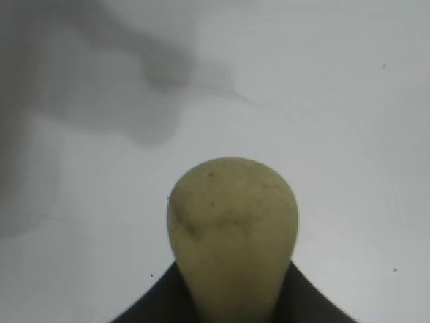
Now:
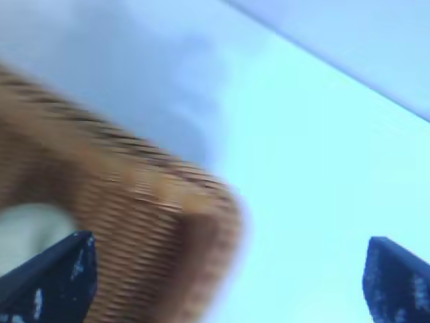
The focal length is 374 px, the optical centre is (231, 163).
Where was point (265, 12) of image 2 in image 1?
out of view
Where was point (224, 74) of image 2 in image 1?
out of view
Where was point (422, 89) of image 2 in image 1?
out of view
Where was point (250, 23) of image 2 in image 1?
out of view
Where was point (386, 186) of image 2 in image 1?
out of view
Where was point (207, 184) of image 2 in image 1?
out of view
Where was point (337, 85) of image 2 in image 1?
out of view
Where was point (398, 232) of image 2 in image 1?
out of view
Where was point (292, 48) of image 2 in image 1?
out of view
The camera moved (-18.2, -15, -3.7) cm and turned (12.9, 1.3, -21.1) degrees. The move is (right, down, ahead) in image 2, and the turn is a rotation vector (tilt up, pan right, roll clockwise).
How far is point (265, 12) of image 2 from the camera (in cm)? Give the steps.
Match in image 1: out of view, so can't triangulate
Depth ≈ 31.9 cm
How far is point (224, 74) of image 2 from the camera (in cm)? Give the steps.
Match in image 1: out of view, so can't triangulate
Depth ≈ 32.2 cm
